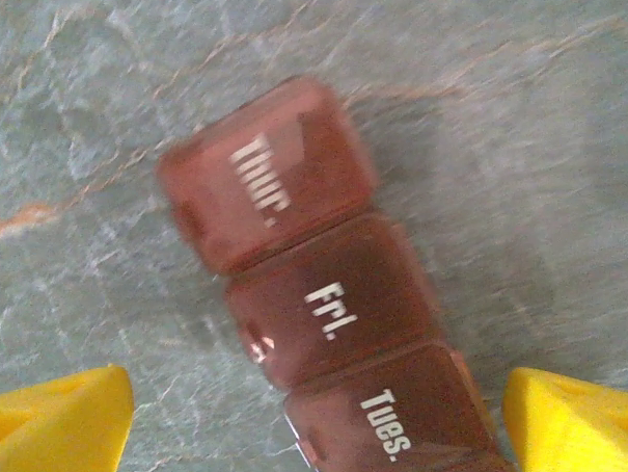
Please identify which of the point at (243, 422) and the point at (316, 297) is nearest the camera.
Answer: The point at (316, 297)
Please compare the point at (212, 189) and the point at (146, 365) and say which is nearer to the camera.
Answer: The point at (212, 189)
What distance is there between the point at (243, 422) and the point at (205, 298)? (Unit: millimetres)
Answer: Approximately 38 mm
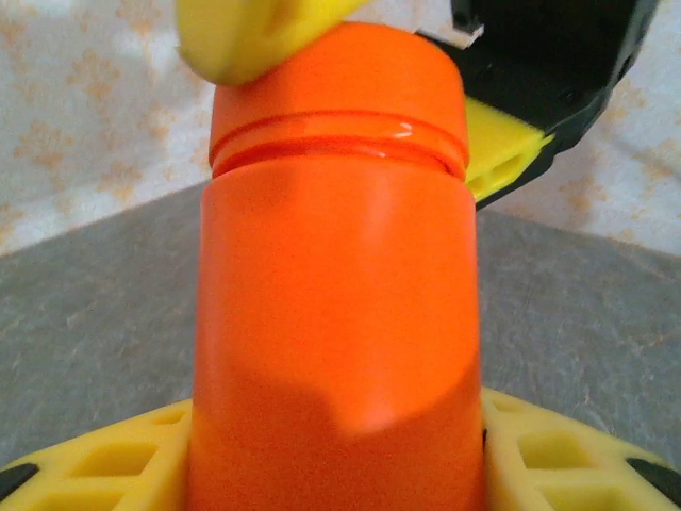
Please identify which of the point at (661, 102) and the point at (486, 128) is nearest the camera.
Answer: The point at (486, 128)
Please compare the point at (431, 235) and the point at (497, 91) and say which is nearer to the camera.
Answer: The point at (431, 235)
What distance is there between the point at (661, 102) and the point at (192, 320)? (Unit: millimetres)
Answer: Approximately 580 mm
